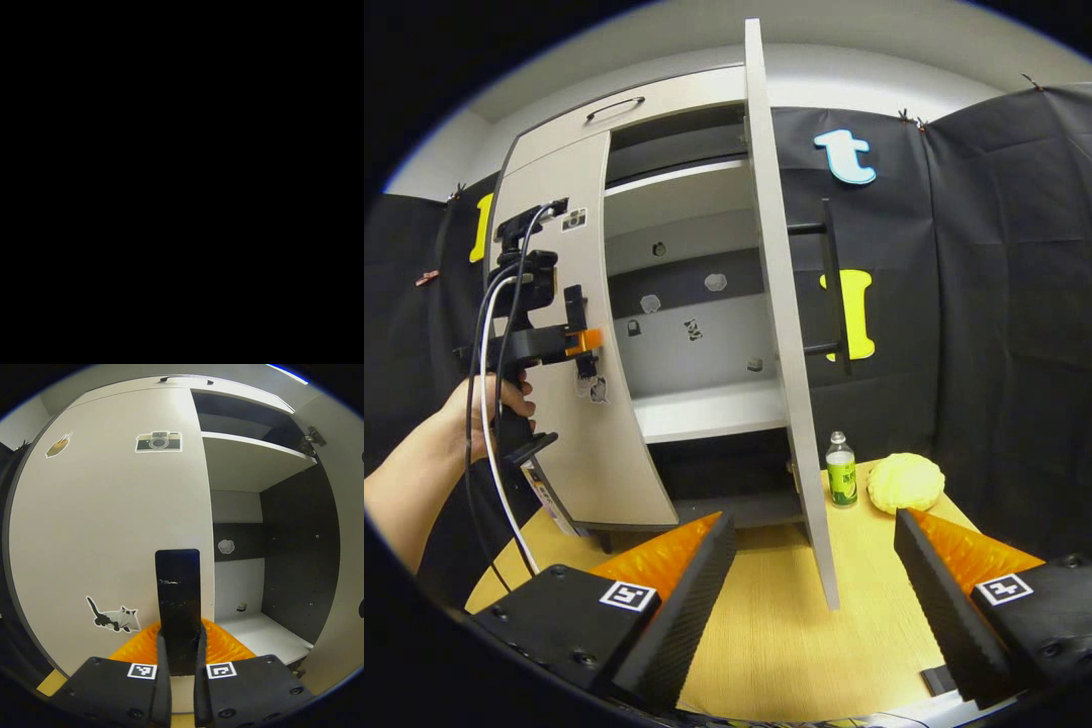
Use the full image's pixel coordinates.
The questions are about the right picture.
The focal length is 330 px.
Input: What's the camera's distance to the cabinet @ column 688, row 409 (cm)?
Output: 60.7
Input: What's the camera's distance to the spot at pixel column 1031, row 457 (cm)?
Output: 55.3
Input: What's the camera's distance to the bottle @ column 842, row 471 (cm)?
Output: 58.7
Input: What's the camera's distance to the spot at pixel column 537, row 430 (cm)?
Output: 45.1
Input: What's the camera's distance to the spot at pixel column 1018, row 435 (cm)?
Output: 60.8
Input: What's the camera's distance to the spot at pixel column 796, row 201 (cm)?
Output: 65.1
